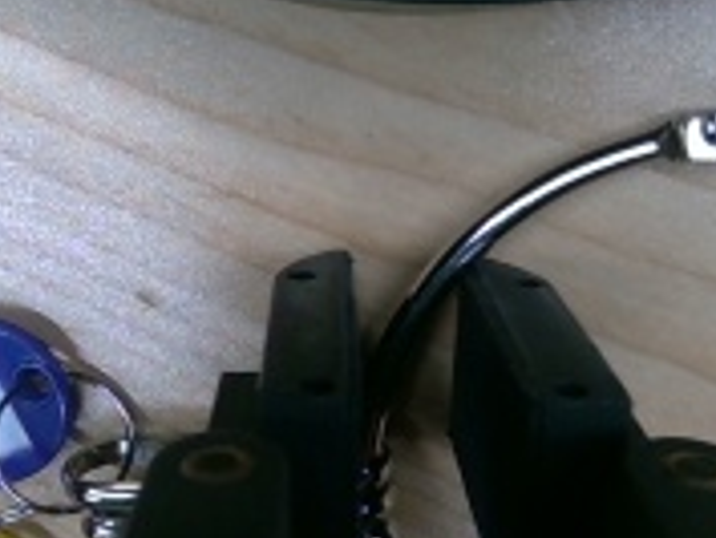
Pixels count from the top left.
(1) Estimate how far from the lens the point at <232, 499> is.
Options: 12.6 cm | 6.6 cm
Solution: 6.6 cm
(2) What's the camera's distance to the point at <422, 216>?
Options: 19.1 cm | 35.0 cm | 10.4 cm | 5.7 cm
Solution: 10.4 cm
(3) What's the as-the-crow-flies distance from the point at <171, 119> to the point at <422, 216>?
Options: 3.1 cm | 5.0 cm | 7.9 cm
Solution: 3.1 cm
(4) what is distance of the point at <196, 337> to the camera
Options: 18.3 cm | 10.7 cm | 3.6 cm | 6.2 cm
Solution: 10.7 cm
